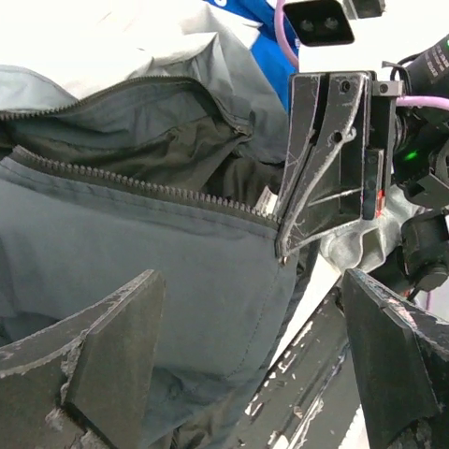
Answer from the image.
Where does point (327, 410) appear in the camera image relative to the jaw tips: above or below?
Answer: Below.
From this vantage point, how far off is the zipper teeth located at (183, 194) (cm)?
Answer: 22.7 centimeters.
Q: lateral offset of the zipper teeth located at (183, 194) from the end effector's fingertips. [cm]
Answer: 3.9 centimeters left.
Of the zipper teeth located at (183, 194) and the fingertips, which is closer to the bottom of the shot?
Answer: The fingertips.
